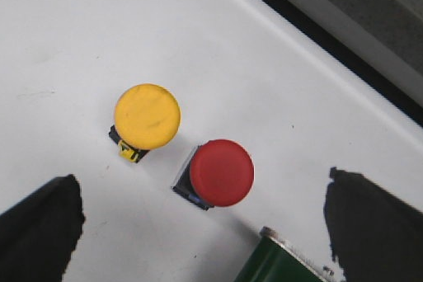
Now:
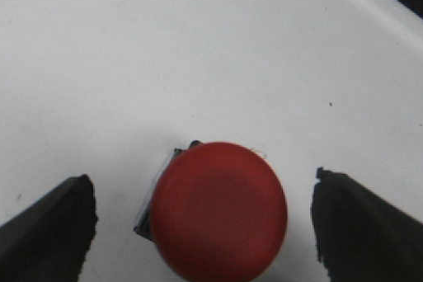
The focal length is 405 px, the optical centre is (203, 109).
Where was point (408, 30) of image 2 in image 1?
[347, 84]
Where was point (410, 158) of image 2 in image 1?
[342, 165]
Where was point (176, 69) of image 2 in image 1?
[200, 101]
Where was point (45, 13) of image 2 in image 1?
[127, 65]
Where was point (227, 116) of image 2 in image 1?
[229, 131]
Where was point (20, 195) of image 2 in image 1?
[109, 168]
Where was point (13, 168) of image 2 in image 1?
[106, 153]
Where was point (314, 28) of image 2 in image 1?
[286, 80]
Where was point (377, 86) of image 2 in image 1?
[324, 119]
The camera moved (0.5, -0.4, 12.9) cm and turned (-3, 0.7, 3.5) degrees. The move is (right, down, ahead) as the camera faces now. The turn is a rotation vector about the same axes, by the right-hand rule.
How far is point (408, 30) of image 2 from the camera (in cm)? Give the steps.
Same point in image 1: (347, 84)
Lens distortion: small
With the camera's turn undone = (347, 84) rotated by (3, -0.7, -3.5) degrees = (340, 54)
Parallax in x = 340 - 408 = -68 px
Pixels from centre = 340 - 203 = 137 px
Depth = (focal length * move right - pixels from centre * move ahead) / parallax = (405 * 0.5 - 137 * 12.9) / (-68) = (202.5 - 1767.3) / (-68) = -1564.8 / (-68) = 23.0 cm
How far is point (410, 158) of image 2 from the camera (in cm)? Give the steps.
Same point in image 1: (342, 165)
Lens distortion: small
With the camera's turn undone = (342, 165) rotated by (3, -0.7, -3.5) degrees = (338, 135)
Parallax in x = 338 - 410 = -72 px
Pixels from centre = 338 - 203 = 135 px
Depth = (focal length * move right - pixels from centre * move ahead) / parallax = (405 * 0.5 - 135 * 12.9) / (-72) = (202.5 - 1741.5) / (-72) = -1539 / (-72) = 21.4 cm
